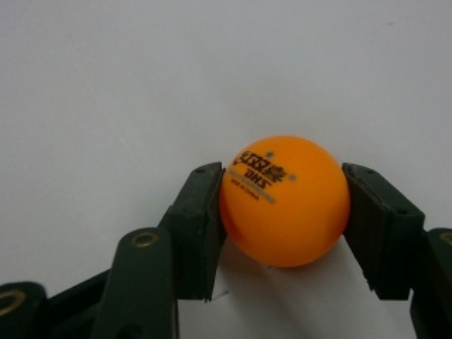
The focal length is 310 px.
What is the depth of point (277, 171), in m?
0.065
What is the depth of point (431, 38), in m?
0.155
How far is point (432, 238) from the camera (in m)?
0.066
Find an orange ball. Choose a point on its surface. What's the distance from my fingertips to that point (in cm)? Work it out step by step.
Where the fingertips would meet: at (280, 187), depth ≈ 11.2 cm
Orange ball: at (284, 201), depth ≈ 6.3 cm
Forward = object depth - fingertip depth = 6.3 - 11.2 = -4.9 cm
Right of the fingertips ≈ -0.3 cm
Down from the fingertips ≈ 0.0 cm
Distance = √(forward² + right² + down²) = √((-4.9)² + (-0.3)² + 0.0²) = 4.9 cm
